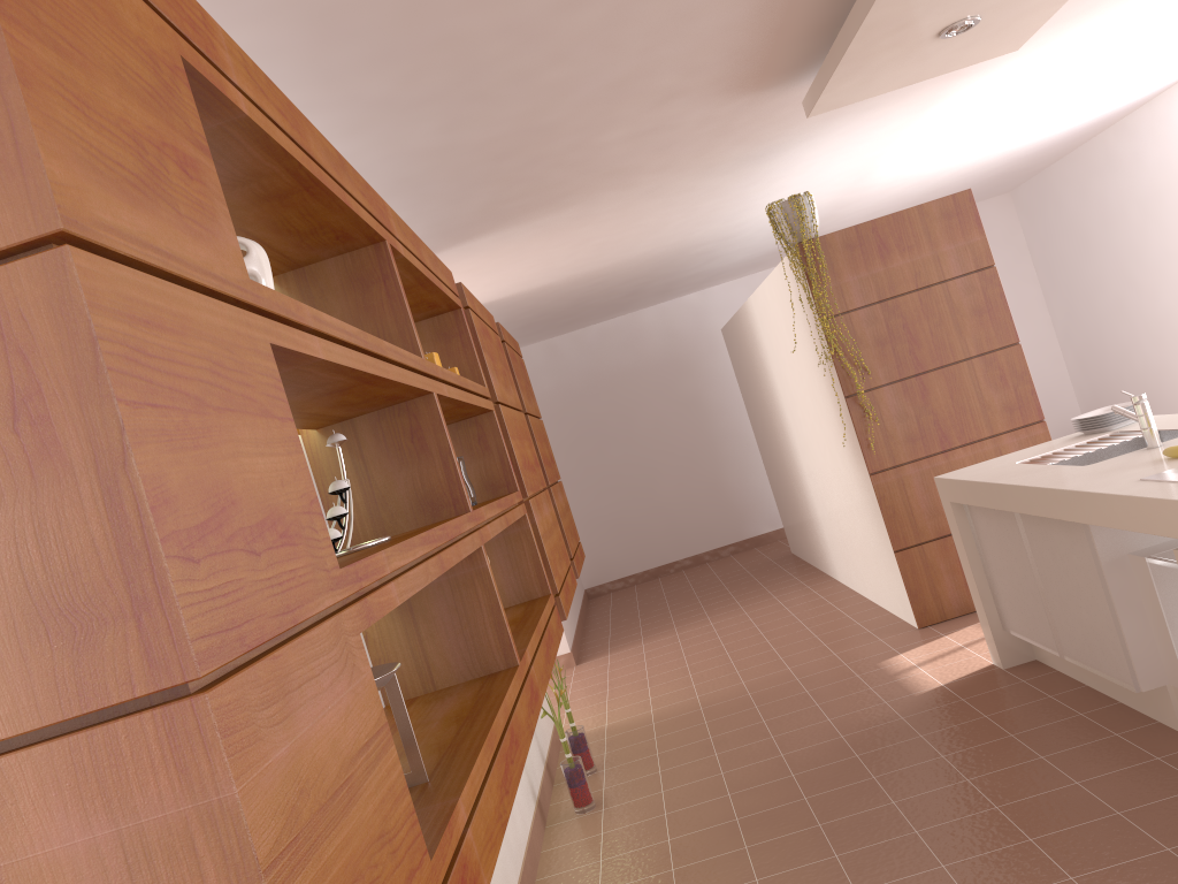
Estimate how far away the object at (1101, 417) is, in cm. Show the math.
Opposite edges: (1071, 420), (1131, 419)
Real size ≈ 23.6 cm
Apparent size = √((1131 − 1071)² + (420 − 419)²) = 60 px
Focal length ≈ 1020 px
Depth = focal length × real size / apparent size = 1020 × 23.6 / 60 = 401.2 cm
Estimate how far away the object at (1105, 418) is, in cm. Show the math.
Opposite edges: (1076, 430), (1128, 418)
Real size ≈ 21.0 cm
Apparent size = √((1128 − 1076)² + (430 − 418)²) = 53 px
Depth = focal length × real size / apparent size = 1020 × 21.0 / 53 = 404.2 cm
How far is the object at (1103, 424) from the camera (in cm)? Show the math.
Opposite edges: (1076, 431), (1129, 419)
Real size ≈ 20.9 cm
Apparent size = √((1129 − 1076)² + (431 − 419)²) = 54 px
Depth = focal length × real size / apparent size = 1020 × 20.9 / 54 = 394.8 cm
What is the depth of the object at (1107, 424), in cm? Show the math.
Opposite edges: (1073, 423), (1136, 422)
Real size ≈ 24.6 cm
Apparent size = √((1136 − 1073)² + (423 − 422)²) = 63 px
Depth = focal length × real size / apparent size = 1020 × 24.6 / 63 = 398.3 cm
